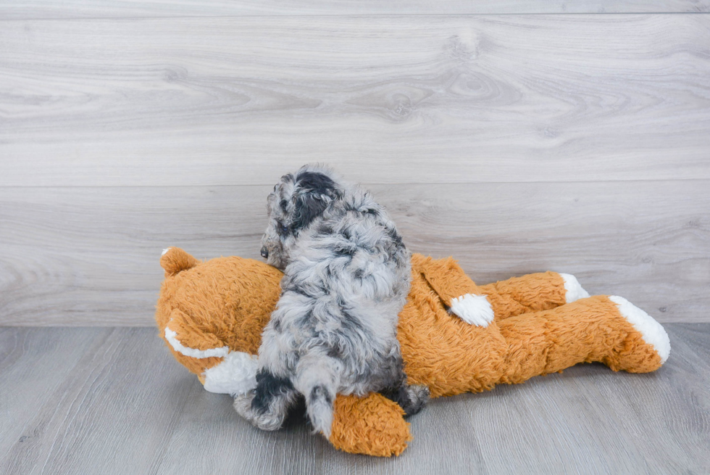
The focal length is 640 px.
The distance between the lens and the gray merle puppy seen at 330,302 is 64.9 centimetres.
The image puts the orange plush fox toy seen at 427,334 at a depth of 74.2 centimetres.
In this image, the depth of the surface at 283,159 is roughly 85.4 centimetres.
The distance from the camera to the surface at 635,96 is 84.0 centimetres.
